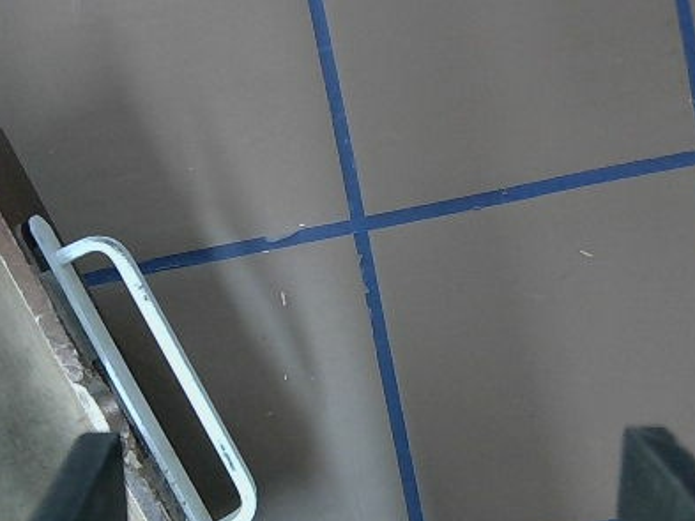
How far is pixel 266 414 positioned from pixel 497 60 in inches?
11.08

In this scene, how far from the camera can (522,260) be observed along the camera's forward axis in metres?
0.56

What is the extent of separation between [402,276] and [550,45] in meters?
0.18

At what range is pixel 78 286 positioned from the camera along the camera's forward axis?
411 millimetres

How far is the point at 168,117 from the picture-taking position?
21.42 inches

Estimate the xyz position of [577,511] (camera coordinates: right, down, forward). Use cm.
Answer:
(15.5, 17.0, 57.0)

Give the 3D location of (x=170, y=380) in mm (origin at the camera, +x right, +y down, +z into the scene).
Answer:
(-119, 81, 555)

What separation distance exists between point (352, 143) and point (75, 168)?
0.609ft

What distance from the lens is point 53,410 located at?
46.3 cm

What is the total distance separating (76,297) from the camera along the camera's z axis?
395mm

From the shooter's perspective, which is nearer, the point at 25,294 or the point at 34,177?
the point at 25,294

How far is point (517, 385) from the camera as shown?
1.847 feet

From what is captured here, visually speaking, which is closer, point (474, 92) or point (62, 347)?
point (62, 347)

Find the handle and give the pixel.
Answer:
[158,394]

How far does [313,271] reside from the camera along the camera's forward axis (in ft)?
1.81

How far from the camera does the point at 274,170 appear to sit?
54.9 cm

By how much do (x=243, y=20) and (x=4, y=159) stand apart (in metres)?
0.19
